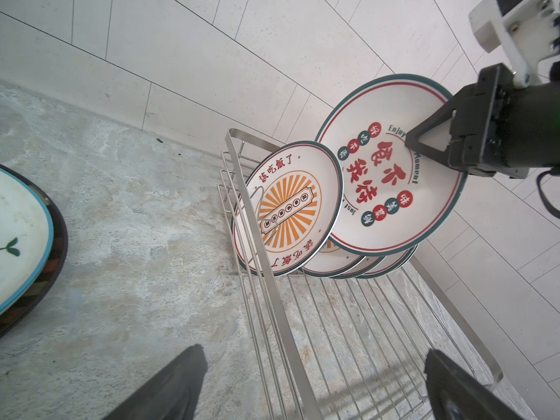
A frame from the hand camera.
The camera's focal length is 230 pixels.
the plate at [401, 190] distance along gripper axis (metres)	0.199
fingertips to the dish rack at [343, 337] along approach axis (metres)	0.178
the dish rack at [343, 337] sideways correction (metres)	right 0.046
the plate at [401, 190] horizontal side vs hand	right
